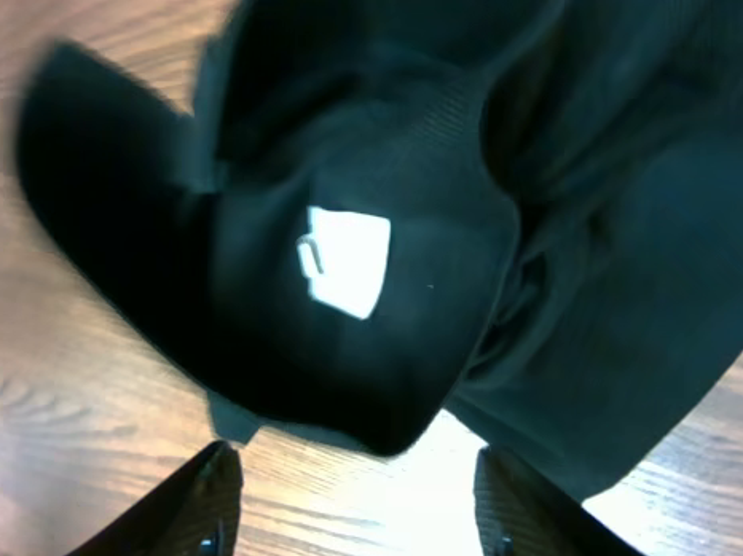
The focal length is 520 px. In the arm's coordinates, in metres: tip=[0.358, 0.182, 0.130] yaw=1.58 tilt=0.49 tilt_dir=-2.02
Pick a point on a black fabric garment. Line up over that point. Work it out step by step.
Black fabric garment: at (617, 185)
Spot straight below the gripper: (501, 300)
Offset right in the image ~ 0.038 m
Offset up in the image ~ 0.049 m
Image right, in the arm's axes = (cos(yaw), sin(yaw)) = (cos(1.58), sin(1.58)) = (-0.009, 1.000)
Image up, in the arm's axes = (-sin(yaw), cos(yaw)) = (-1.000, -0.009)
Move = offset right * image right + offset up * image up = 0.038 * (-0.009, 1.000) + 0.049 * (-1.000, -0.009) = (-0.049, 0.038) m
Goal = tip + move = (0.358, 0.182) + (-0.049, 0.038) = (0.309, 0.220) m
Length of the move = sqrt((-0.049)**2 + 0.038**2) = 0.062 m
Lined up before the move (within 0.02 m)? 0.062 >= 0.02, so no
